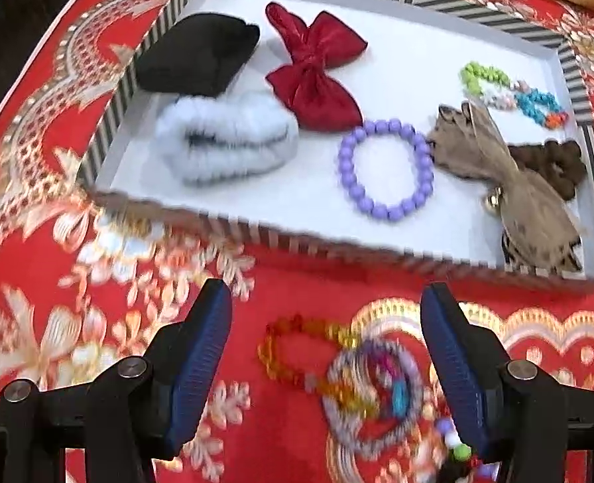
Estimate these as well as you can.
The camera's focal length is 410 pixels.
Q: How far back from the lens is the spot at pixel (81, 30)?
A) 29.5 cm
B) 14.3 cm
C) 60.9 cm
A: A)
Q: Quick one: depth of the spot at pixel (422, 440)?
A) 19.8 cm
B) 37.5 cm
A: A)
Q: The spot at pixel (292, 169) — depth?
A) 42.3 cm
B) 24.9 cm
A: B)
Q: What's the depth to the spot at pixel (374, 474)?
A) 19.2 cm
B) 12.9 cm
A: A)
